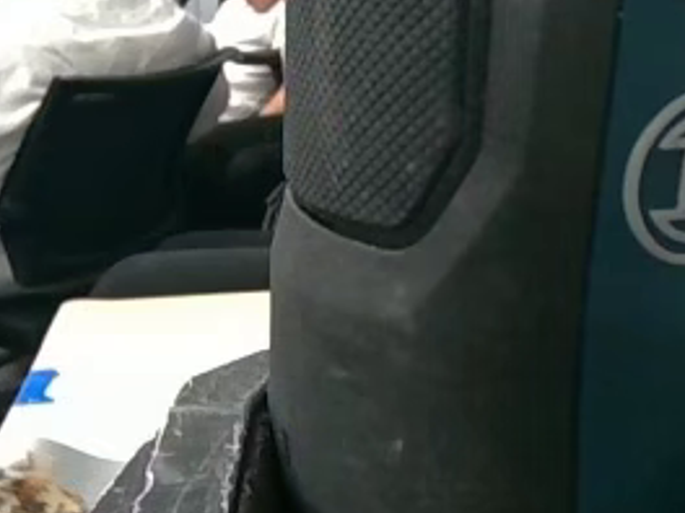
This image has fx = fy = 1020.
need distance the point at x=302, y=498 to the screwdriver at x=530, y=169
Use inches. Between the point at x=302, y=498 and the screwdriver at x=530, y=169, the distance is 1.2 inches.
Range to the point at x=315, y=115? Use inches. From the viewpoint of this photo, the point at x=315, y=115 is 2.7 inches away.
Depth estimate for the point at x=566, y=174, please. Use inches. In this image, the depth of the point at x=566, y=174 is roughly 2.4 inches.
Camera distance of the screwdriver at x=530, y=169? Use inches. Relative to the camera, the screwdriver at x=530, y=169 sits at a depth of 2.4 inches.
what is distance of the point at x=574, y=107 to the camera
Use inches. Measured from the camera, the point at x=574, y=107 is 2.3 inches away.
Tell me how far into the scene the point at x=374, y=506 sits, measured from the camera. Use inches. From the viewpoint of this photo, the point at x=374, y=506 is 2.8 inches away.
depth from camera for the point at x=302, y=498
Use inches. The point at x=302, y=498 has a depth from the camera of 3.0 inches.
